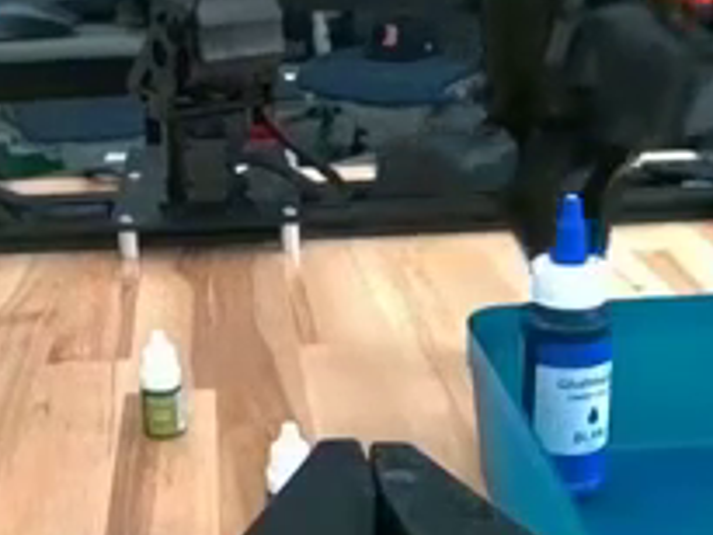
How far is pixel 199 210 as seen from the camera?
75.4 centimetres

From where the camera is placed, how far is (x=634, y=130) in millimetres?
464

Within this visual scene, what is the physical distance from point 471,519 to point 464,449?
1.368 feet

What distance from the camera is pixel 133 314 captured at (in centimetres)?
64.4

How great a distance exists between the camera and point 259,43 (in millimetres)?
705

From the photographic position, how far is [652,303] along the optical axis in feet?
1.584

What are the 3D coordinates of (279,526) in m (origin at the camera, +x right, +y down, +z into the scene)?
(-0.006, 0.019, 0.083)

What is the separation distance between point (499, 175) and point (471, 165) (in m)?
0.014

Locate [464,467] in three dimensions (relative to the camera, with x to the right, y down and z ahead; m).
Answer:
(0.045, 0.085, 0.484)

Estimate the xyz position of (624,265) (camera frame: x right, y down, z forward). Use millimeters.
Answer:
(163, -1, 717)

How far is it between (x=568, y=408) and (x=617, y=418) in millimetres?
53

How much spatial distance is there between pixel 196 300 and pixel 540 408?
0.888 feet

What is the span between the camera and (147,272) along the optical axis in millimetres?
707

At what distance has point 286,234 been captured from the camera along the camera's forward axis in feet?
2.448

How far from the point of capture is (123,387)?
21.87 inches

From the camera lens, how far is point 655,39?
44.6cm

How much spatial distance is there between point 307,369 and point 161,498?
0.136 meters
